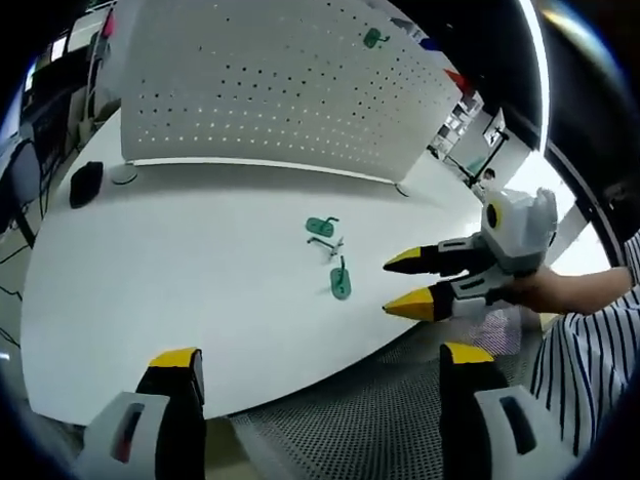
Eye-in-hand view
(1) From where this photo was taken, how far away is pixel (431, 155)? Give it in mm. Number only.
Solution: 1641
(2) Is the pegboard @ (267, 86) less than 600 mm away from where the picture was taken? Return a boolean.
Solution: true
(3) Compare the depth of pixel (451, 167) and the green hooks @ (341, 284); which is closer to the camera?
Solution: green hooks @ (341, 284)
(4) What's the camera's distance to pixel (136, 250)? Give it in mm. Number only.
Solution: 188
